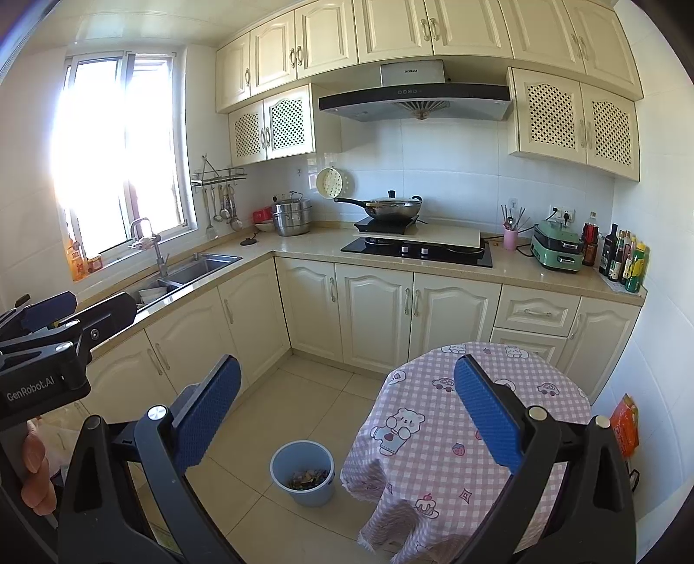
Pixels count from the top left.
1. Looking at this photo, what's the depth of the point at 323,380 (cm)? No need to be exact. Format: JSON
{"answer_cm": 159}
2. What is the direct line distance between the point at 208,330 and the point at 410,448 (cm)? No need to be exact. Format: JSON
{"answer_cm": 105}
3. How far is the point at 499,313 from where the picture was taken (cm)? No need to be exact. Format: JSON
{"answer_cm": 105}
